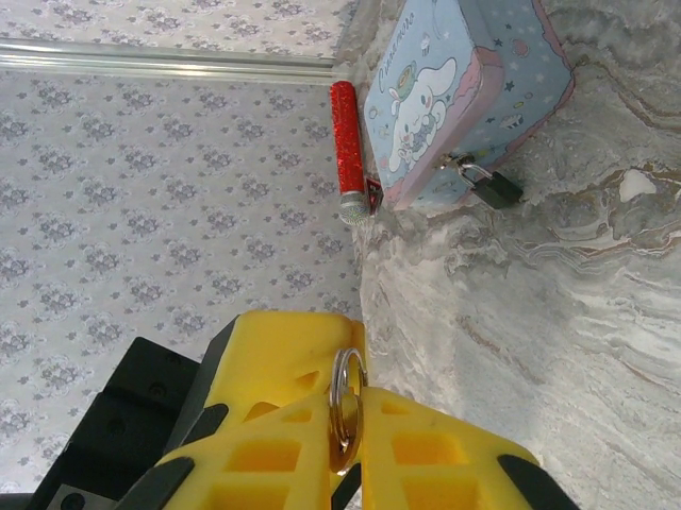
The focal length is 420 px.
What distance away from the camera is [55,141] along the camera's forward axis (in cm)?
69.0

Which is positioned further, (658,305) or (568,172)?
(568,172)

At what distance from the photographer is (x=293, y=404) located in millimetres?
84

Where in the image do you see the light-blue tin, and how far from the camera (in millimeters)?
(458, 74), 275 millimeters

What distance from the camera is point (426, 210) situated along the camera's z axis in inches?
18.99

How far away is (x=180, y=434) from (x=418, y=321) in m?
0.432

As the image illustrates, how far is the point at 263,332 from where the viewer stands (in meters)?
0.117

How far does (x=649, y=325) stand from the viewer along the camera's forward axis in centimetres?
23.9

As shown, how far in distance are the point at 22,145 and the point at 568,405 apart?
83.7 centimetres

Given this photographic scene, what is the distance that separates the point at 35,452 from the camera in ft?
1.996

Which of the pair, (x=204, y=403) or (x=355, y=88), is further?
(x=355, y=88)

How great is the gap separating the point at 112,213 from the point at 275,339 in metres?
0.696

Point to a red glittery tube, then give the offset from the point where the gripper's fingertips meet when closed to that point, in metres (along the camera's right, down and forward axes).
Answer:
(347, 143), offset (0.008, -0.210, 0.555)

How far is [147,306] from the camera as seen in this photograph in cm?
68.6

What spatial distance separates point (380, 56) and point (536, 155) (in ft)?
1.118

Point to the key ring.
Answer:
[345,393]

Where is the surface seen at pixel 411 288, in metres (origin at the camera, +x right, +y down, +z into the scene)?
(0.089, 0.042, 0.535)

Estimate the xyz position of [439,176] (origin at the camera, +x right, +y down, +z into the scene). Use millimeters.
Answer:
(84, -67, 354)

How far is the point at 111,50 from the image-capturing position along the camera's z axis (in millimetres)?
714

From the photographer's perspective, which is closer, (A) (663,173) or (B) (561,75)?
(A) (663,173)
